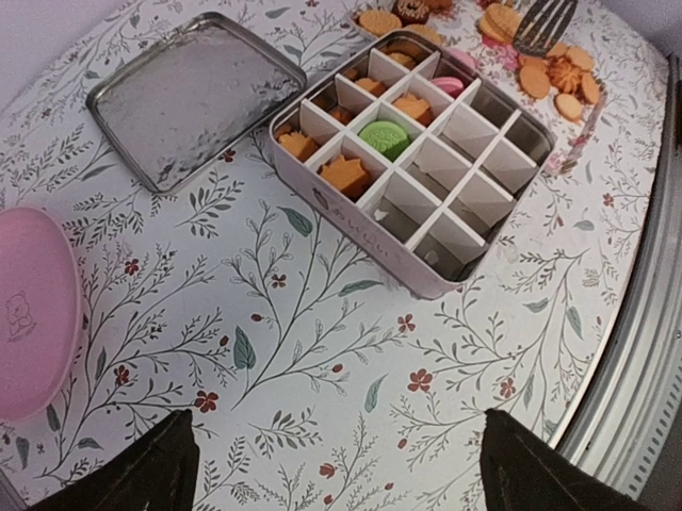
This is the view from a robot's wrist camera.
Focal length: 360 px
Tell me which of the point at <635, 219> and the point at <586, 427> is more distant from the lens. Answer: the point at <635, 219>
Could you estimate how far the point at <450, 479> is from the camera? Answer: 239 millimetres
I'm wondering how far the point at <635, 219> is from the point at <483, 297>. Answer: 234 millimetres
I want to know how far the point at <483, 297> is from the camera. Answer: 282 millimetres
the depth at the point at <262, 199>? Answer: 294 millimetres
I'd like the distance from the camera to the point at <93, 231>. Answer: 277 millimetres
